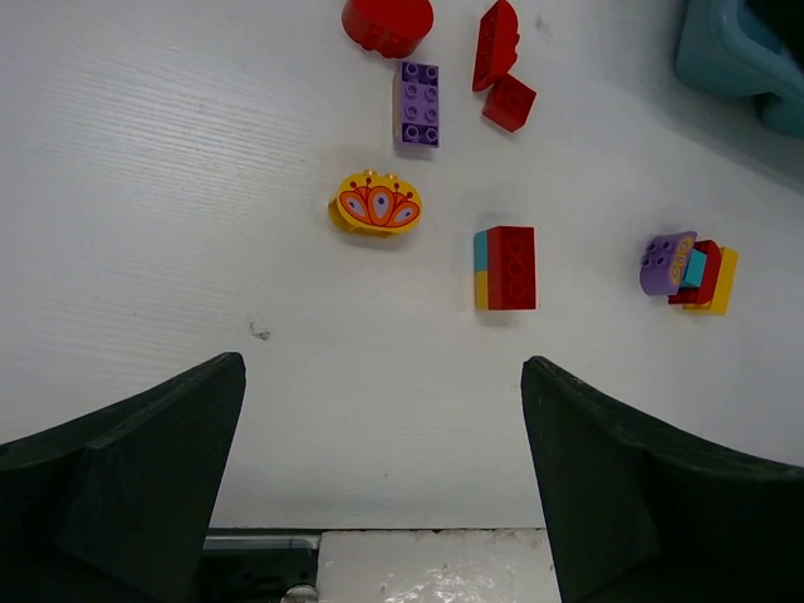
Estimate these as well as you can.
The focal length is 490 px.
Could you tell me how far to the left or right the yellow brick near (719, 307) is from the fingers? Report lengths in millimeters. 306 to the right
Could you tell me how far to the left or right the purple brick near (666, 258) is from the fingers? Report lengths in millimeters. 247 to the right
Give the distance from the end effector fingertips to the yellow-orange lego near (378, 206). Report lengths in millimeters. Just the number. 213
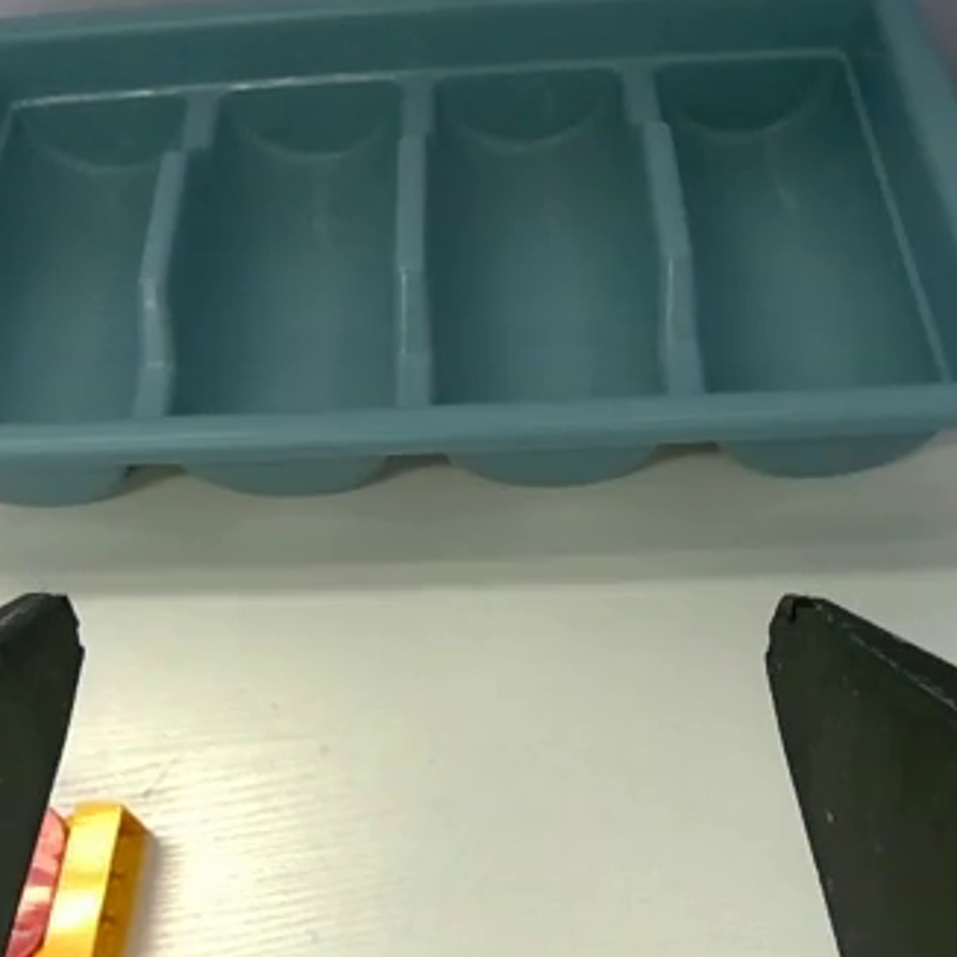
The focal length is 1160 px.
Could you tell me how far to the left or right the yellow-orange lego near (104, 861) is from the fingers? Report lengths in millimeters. 117 to the left
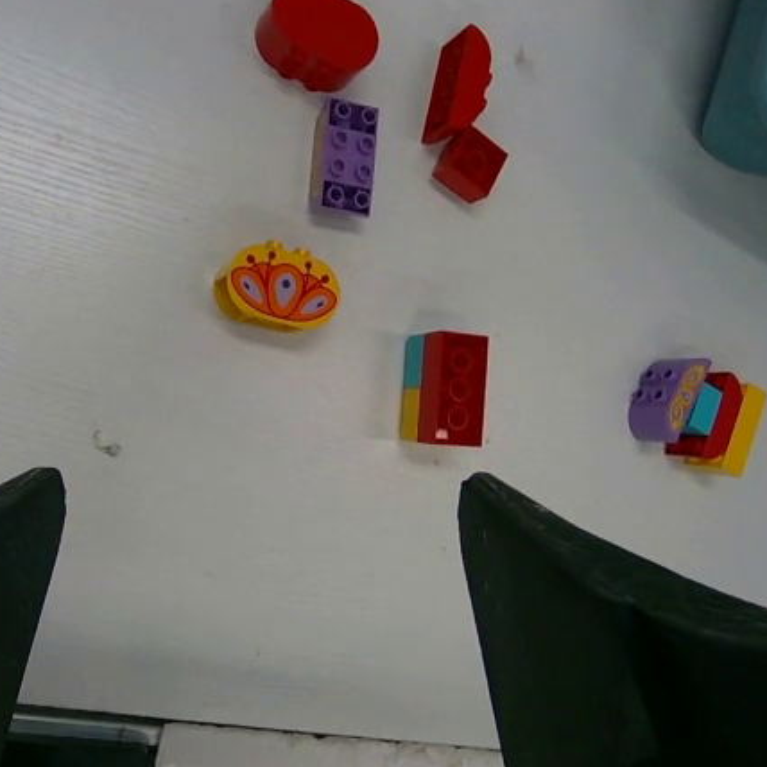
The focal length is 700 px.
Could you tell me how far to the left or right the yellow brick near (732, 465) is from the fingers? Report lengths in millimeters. 311 to the right
